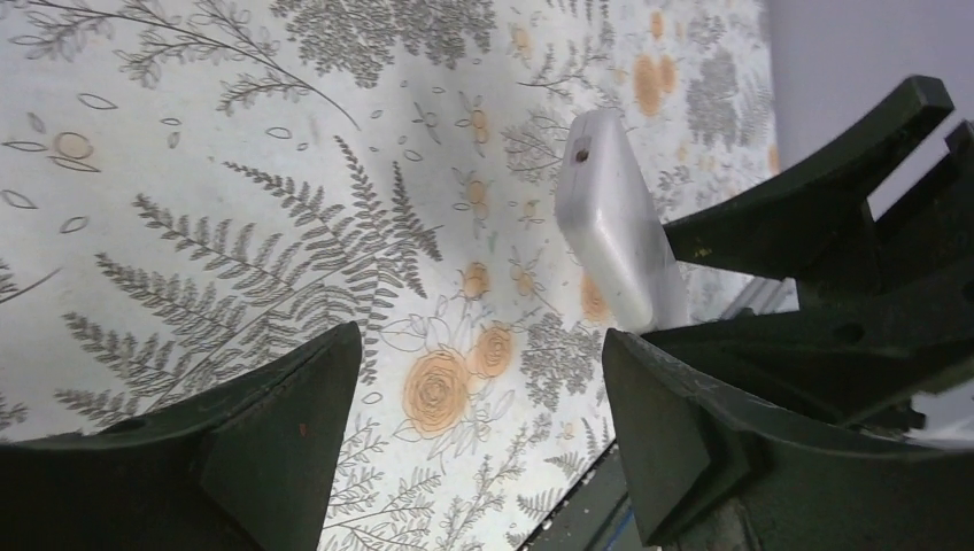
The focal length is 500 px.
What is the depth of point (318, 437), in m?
0.112
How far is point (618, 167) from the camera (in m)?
0.172
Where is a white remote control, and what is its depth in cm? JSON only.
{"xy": [607, 217], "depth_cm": 15.7}
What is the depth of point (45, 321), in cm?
13.0
